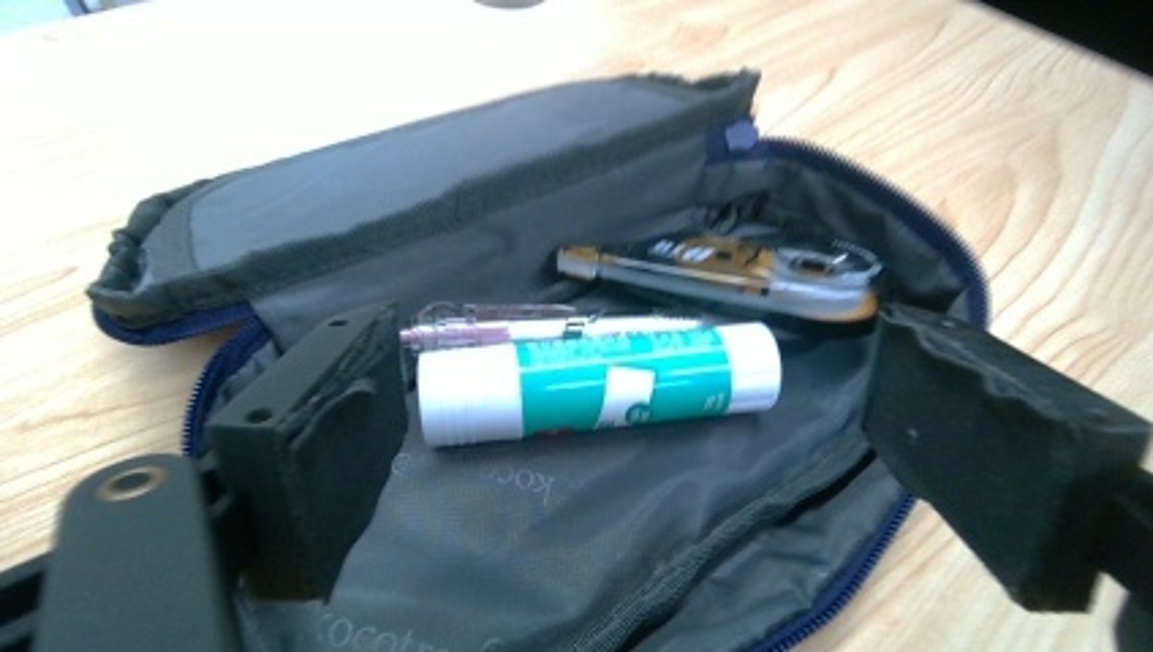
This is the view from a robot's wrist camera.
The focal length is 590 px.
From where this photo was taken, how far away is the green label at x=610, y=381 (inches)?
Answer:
about 6 inches
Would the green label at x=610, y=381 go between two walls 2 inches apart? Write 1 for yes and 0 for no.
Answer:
1
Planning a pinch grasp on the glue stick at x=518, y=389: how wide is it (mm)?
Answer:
about 24 millimetres
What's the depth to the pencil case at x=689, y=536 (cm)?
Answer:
about 14 centimetres
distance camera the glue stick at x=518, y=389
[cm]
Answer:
about 15 centimetres
